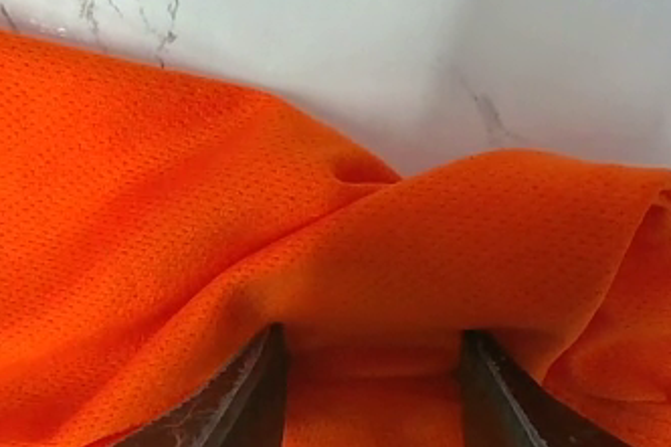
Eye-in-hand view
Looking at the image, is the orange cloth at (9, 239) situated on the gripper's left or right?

left

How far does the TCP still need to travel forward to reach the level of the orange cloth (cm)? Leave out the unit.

1.3

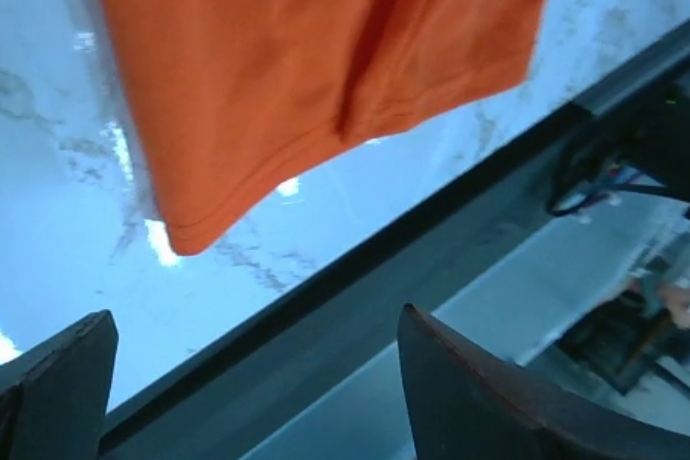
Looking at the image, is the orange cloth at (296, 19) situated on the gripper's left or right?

right

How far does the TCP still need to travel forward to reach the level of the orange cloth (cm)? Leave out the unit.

8.6

